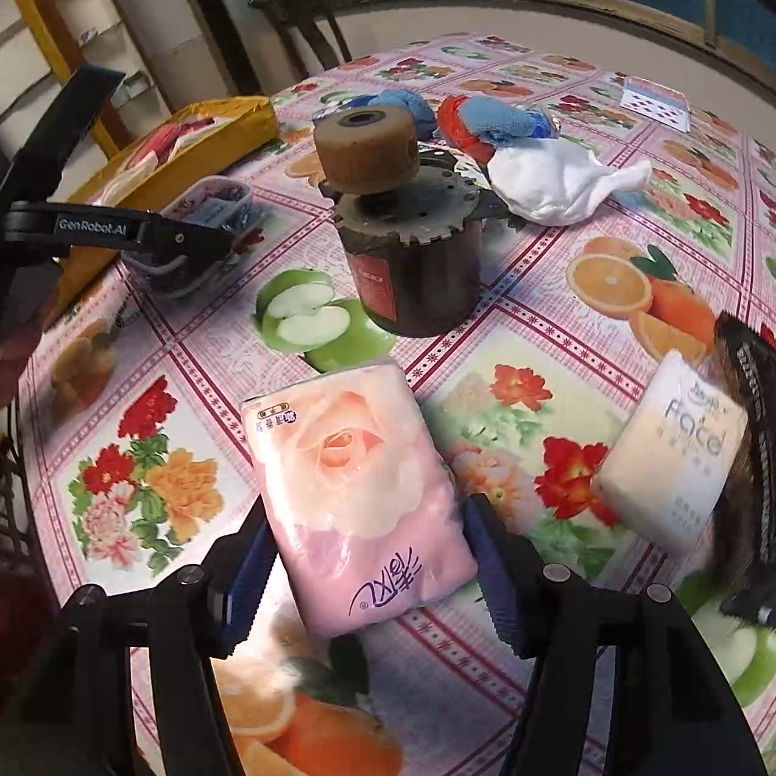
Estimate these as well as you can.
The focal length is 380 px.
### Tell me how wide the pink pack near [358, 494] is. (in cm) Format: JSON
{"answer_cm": 5.3}

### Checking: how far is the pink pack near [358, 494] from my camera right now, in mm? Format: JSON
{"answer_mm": 100}

